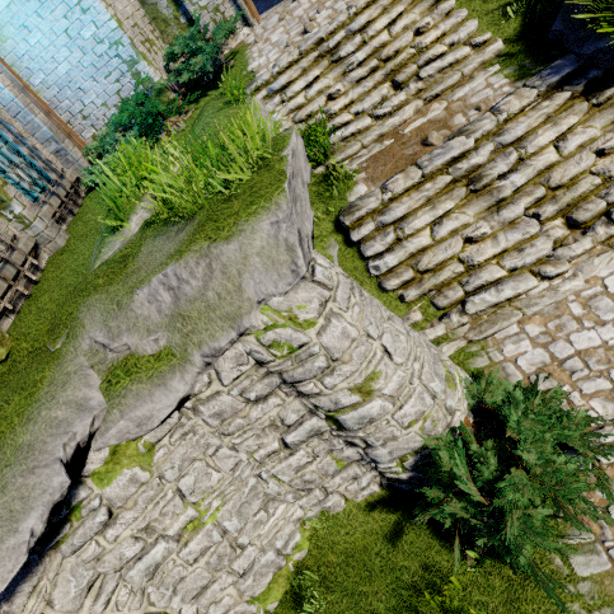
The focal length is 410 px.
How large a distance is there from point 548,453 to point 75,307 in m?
5.93

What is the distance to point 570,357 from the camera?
603 centimetres

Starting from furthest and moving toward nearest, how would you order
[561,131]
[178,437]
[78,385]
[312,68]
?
[312,68]
[561,131]
[178,437]
[78,385]

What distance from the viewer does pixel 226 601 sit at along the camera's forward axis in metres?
5.38

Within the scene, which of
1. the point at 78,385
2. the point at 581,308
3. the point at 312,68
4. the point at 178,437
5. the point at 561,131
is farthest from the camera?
the point at 312,68

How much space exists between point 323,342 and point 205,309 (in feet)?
4.36

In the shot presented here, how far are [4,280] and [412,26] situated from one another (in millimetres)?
9568

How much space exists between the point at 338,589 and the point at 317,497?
120 cm

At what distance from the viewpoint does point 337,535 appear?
584cm

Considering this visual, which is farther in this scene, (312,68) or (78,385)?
(312,68)

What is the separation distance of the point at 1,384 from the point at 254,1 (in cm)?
1620

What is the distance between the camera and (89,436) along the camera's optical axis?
4043 mm

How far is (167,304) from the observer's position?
4.43 metres

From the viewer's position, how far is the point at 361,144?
862 centimetres

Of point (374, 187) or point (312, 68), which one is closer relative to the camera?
point (374, 187)

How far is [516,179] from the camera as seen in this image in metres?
7.04

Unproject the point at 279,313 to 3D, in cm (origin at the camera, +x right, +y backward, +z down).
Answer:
(-31, -425, 7)

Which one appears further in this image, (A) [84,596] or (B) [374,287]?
(B) [374,287]

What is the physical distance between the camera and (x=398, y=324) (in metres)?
5.20

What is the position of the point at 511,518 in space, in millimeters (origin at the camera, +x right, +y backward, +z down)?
(2063, -4249, 2147)

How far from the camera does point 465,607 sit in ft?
15.7

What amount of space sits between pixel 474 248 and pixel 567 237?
1384mm

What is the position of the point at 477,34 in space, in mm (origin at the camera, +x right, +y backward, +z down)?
(3433, -8553, -5532)
